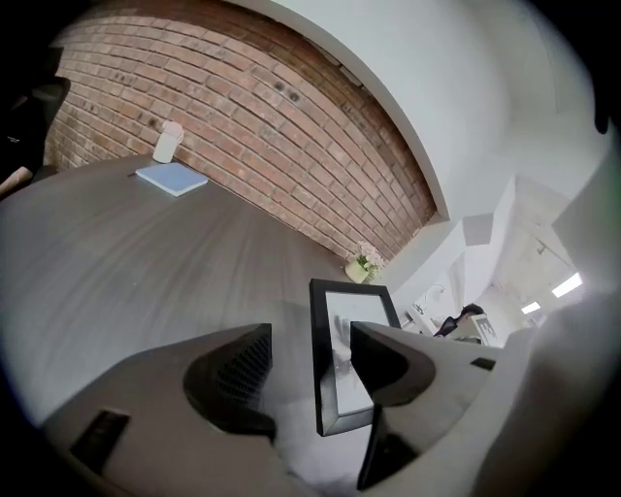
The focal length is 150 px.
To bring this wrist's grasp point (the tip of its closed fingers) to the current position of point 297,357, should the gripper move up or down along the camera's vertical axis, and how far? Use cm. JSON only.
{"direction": "down", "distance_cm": 11.6}

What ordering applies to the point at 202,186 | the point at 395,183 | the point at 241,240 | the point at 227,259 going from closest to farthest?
the point at 227,259, the point at 241,240, the point at 202,186, the point at 395,183

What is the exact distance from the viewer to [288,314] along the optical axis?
25.8 centimetres

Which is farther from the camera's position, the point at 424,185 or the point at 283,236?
the point at 424,185

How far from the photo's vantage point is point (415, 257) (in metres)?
0.848

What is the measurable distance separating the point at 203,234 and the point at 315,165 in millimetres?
496

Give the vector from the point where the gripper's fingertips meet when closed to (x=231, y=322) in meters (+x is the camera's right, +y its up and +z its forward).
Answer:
(-0.118, -0.050, 0.066)

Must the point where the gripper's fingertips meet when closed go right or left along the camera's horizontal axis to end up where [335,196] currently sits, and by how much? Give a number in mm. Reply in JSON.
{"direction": "right", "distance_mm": 104}

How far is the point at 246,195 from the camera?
0.558 metres

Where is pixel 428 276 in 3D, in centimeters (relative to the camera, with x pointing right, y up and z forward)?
(83.7, -19.8, 87.2)

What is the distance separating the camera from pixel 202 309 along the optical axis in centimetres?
16.0

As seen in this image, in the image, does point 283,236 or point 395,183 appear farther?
point 395,183

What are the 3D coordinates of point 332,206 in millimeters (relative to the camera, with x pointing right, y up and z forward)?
(101, 201, 674)

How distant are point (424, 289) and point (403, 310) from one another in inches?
9.95

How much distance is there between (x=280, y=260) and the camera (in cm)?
39.3

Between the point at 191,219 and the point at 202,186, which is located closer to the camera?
the point at 191,219

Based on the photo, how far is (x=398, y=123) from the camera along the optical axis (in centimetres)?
45.3

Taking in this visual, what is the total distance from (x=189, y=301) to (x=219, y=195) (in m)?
0.410

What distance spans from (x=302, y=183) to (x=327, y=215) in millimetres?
191

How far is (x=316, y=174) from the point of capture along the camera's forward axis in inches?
22.81

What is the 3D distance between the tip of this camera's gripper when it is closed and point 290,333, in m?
0.155

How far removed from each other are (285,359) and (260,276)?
0.546 ft

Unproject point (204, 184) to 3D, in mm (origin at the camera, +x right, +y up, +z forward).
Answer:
(-370, 221, 417)

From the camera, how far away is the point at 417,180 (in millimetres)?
690

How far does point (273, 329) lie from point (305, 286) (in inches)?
6.65

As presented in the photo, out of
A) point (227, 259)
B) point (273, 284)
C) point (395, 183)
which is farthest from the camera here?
point (395, 183)

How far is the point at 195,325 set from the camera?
13.8cm
